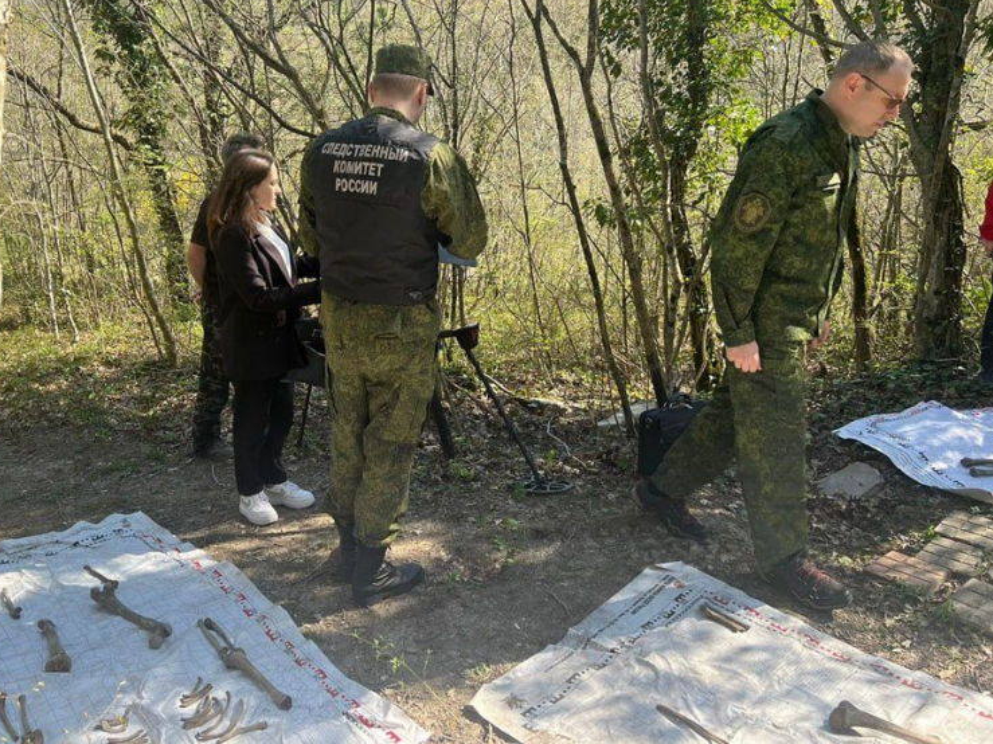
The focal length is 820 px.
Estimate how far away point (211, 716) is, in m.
2.566
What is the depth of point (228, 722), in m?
2.504
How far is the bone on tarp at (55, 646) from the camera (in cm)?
285.7
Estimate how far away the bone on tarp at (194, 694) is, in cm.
267.0
